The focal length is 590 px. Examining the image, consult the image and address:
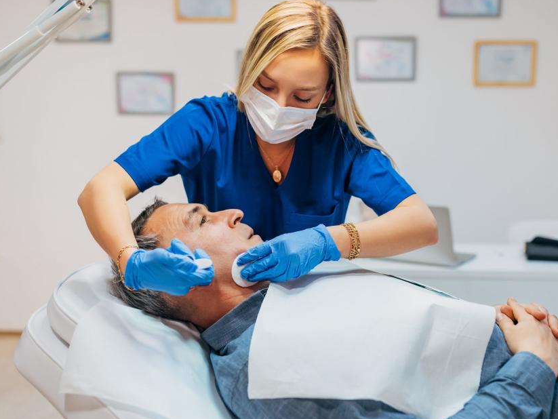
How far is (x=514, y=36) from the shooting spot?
344cm

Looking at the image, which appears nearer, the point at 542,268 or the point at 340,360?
the point at 340,360

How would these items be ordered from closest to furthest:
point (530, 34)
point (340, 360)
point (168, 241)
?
point (340, 360), point (168, 241), point (530, 34)

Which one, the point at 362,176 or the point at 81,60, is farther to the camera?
the point at 81,60

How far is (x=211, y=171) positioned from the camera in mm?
1496

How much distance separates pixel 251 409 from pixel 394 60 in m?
2.83

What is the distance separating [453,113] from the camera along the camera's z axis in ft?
11.5

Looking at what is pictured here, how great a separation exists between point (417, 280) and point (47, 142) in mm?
2450

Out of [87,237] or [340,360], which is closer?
[340,360]

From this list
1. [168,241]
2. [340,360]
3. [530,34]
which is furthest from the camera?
[530,34]

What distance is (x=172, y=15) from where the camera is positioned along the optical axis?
11.5ft

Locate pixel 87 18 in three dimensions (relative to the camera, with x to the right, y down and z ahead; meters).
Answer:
(-1.13, -1.13, 3.54)

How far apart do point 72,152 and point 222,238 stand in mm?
2679

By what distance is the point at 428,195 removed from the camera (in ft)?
11.8

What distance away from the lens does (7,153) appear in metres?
3.63

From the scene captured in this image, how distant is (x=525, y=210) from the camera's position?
357 centimetres

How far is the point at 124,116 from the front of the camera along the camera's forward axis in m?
3.60

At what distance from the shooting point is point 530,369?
3.51ft

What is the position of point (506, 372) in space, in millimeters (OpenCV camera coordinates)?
(416, 298, 1069)

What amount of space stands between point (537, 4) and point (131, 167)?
2.98m

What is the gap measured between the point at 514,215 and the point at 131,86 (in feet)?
8.03

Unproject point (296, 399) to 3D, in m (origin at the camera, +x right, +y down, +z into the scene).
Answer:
(0.03, 0.32, 0.99)

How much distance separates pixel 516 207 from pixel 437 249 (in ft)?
4.76
